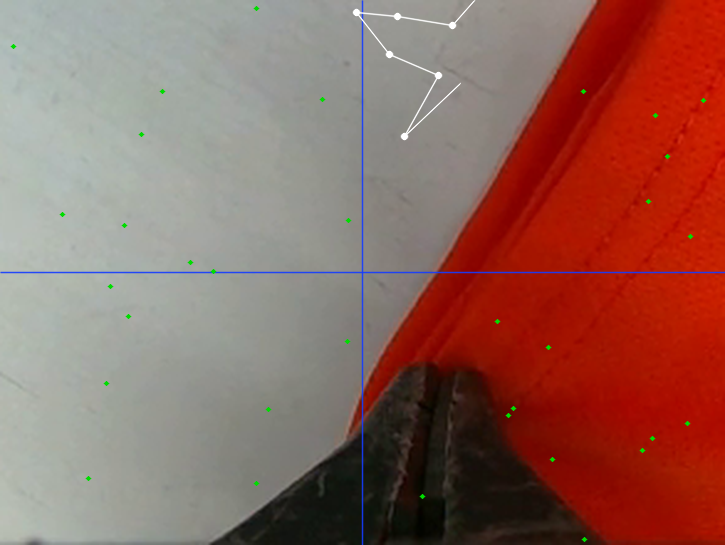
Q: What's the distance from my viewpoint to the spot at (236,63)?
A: 16.0 cm
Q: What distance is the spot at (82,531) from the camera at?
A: 17.5 cm
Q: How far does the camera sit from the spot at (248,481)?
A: 16.6 cm
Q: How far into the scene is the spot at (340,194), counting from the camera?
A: 15.7 cm
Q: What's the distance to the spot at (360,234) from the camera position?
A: 15.6 cm
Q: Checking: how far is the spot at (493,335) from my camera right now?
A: 14.9 cm
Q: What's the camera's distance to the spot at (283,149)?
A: 15.9 cm
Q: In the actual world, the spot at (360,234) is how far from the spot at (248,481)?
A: 4.6 cm
